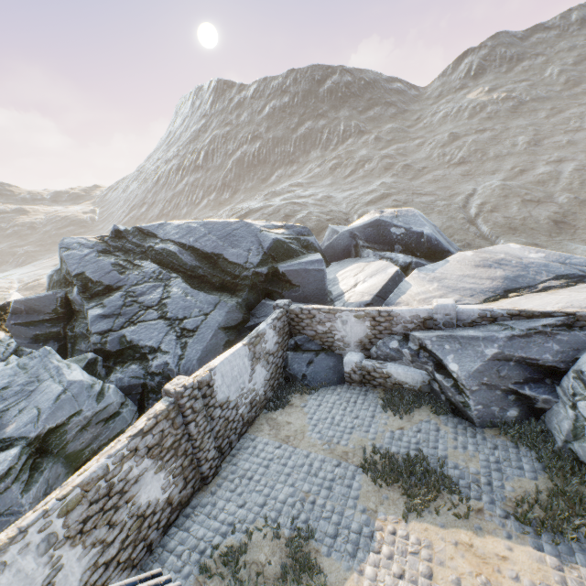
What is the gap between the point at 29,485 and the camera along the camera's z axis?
7.58 meters

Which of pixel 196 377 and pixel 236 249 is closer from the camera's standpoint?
pixel 196 377

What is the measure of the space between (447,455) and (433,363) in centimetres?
288

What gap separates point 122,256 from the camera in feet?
51.1

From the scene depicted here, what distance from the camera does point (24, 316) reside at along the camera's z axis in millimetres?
14828

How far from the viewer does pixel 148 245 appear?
52.3ft

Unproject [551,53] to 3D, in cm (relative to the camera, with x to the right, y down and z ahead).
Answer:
(6340, -5868, 7181)

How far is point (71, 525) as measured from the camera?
553 centimetres

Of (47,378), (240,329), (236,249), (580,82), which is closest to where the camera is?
(47,378)

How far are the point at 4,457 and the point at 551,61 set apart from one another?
109315 mm

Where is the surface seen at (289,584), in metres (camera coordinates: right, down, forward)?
(-0.07, 5.93, 5.95)

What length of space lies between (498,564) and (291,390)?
7542 millimetres

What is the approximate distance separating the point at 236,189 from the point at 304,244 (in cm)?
6268

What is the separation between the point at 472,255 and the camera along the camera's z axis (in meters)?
15.6

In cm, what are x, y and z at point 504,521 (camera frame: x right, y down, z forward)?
(475, 512, 657)

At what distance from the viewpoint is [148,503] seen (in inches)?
274

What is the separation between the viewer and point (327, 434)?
9.66m

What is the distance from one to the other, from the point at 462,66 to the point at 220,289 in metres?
102

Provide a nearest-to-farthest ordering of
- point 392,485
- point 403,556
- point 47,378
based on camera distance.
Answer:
point 403,556 < point 392,485 < point 47,378

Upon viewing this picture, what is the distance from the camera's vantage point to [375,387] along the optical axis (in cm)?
1152

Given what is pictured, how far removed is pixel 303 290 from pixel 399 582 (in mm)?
10937

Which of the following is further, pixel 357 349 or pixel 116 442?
pixel 357 349
